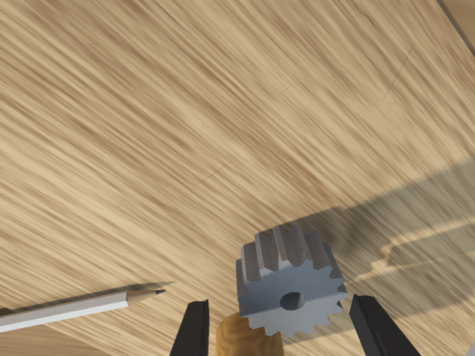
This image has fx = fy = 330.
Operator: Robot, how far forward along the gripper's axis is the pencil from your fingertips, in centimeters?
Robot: 1.1 cm
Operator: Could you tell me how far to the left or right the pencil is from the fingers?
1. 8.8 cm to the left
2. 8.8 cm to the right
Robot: 1. 8.8 cm to the left
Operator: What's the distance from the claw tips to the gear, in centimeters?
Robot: 1.9 cm
